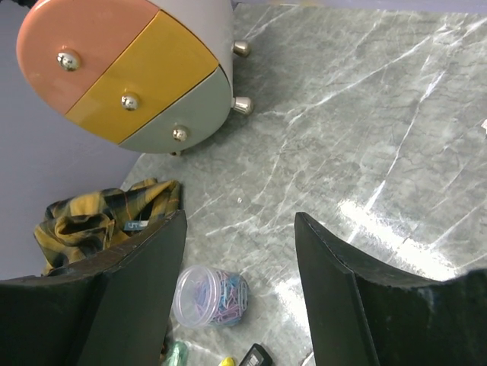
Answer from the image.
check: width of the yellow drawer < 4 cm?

nope

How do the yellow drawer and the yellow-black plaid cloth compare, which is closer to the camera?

the yellow drawer

